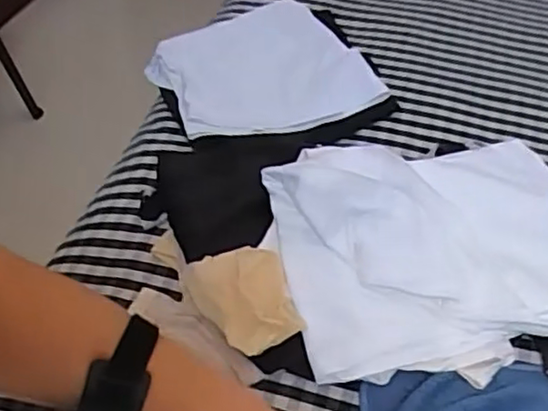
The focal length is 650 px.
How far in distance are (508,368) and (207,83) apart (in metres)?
0.517

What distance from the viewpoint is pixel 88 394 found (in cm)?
38.3

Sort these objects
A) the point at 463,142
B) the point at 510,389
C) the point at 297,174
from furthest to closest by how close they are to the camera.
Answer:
the point at 463,142 > the point at 297,174 > the point at 510,389

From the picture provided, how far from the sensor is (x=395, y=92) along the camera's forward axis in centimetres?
86.9

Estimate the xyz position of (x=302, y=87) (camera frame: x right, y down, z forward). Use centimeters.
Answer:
(3.8, -14.9, 84.1)

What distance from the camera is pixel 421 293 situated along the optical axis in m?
0.606

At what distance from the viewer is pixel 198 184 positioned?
2.356ft

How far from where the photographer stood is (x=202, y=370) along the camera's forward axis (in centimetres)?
40.2

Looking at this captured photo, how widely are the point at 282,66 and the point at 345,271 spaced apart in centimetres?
38.0

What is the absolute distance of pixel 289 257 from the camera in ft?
2.017

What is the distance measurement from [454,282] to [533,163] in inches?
8.96

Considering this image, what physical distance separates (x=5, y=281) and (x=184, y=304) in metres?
0.268

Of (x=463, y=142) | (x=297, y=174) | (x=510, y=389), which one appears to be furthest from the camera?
(x=463, y=142)

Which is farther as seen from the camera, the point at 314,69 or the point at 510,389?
the point at 314,69

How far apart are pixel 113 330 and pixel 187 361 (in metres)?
0.051

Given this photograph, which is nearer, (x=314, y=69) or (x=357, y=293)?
(x=357, y=293)

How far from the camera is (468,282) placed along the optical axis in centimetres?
61.8

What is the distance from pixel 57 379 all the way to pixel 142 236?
1.073ft

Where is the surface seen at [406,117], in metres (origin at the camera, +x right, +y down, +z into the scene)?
(0.174, -0.114, 0.856)

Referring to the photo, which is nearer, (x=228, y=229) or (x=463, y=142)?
(x=228, y=229)

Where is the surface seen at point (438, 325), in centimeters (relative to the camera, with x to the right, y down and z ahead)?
(15.5, 11.3, 59.9)

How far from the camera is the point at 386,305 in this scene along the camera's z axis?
1.949 feet

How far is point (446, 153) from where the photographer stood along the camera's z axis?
789 millimetres
